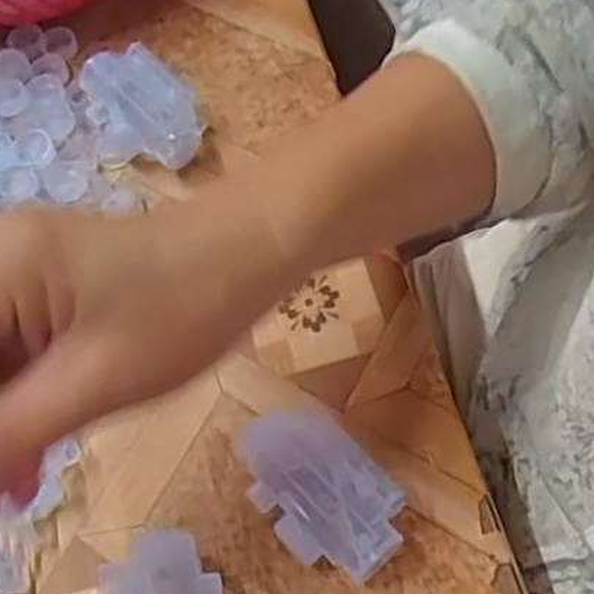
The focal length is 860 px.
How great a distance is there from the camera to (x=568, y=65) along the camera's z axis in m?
0.33

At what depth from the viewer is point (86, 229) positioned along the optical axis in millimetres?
235

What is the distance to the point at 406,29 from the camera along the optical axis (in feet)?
1.17

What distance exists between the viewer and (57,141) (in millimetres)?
437

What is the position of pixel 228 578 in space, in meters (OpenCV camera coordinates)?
(-0.028, 0.110, 0.340)

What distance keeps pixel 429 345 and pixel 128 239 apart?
17.7 cm

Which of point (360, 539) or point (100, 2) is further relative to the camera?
point (100, 2)

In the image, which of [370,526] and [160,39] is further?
[160,39]

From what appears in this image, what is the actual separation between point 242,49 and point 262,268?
242 millimetres

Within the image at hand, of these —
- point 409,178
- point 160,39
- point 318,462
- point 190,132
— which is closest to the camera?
point 409,178

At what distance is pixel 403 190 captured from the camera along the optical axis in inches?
11.89

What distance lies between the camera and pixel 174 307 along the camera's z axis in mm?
239

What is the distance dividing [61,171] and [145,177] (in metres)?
0.04

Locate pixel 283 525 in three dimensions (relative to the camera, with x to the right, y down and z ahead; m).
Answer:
(-0.006, 0.087, 0.331)

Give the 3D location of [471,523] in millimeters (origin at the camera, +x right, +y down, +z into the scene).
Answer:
(66, 87, 341)

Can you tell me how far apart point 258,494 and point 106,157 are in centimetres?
19.7

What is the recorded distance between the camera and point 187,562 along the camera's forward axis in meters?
0.33

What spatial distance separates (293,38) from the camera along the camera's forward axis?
46.3 centimetres

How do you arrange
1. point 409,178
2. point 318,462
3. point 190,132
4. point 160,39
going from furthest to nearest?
point 160,39
point 190,132
point 318,462
point 409,178

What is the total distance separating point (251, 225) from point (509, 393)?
0.21 m

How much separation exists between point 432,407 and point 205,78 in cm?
21.5

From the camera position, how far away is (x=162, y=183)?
427mm
